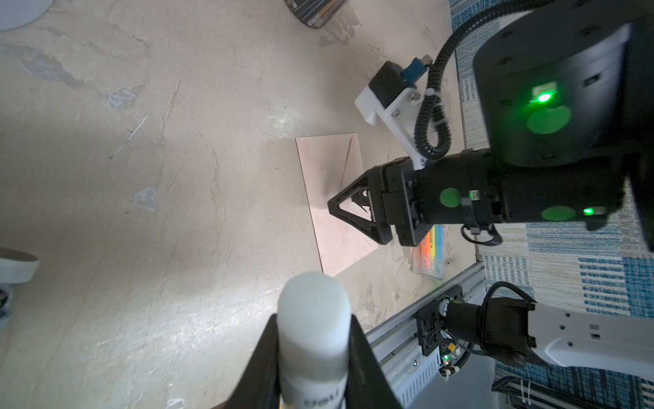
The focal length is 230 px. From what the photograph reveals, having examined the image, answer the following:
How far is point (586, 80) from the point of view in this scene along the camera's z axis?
101 mm

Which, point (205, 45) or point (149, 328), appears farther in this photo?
point (205, 45)

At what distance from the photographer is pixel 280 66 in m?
0.258

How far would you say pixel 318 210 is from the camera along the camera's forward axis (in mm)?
274

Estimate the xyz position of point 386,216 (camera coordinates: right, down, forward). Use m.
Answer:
(0.065, 0.016, 0.206)

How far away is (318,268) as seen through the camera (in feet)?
0.876

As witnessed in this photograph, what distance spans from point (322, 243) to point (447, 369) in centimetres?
39.4

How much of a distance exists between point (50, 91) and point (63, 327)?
137 millimetres

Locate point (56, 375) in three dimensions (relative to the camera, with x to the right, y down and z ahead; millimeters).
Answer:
(-152, 99, 135)

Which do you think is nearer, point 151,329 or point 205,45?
point 151,329

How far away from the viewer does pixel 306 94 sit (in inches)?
10.95

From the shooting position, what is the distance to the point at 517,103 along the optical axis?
116 mm

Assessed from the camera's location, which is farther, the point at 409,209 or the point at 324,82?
the point at 324,82

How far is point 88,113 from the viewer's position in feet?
0.504

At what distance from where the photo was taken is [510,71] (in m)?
0.113

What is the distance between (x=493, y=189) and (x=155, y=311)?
260 mm

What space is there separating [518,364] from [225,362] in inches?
16.16

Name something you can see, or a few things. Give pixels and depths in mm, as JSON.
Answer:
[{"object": "white glue stick", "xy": [314, 319], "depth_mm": 67}]
